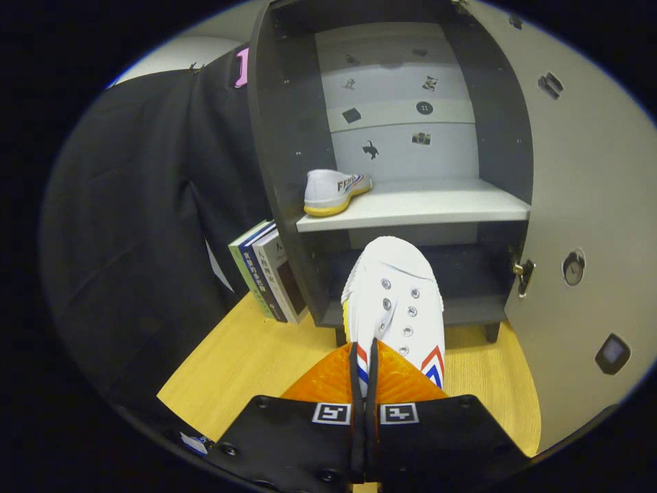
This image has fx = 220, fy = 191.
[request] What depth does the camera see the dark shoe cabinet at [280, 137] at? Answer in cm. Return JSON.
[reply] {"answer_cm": 28.9}
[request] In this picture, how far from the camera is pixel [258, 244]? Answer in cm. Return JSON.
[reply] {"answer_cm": 42.4}
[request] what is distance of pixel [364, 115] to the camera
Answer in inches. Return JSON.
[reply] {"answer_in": 17.2}
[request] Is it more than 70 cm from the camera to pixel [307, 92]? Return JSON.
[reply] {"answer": false}
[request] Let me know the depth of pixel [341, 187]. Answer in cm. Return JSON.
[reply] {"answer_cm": 33.7}
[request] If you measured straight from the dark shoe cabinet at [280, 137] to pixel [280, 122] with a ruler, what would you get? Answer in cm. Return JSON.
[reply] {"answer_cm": 3.0}
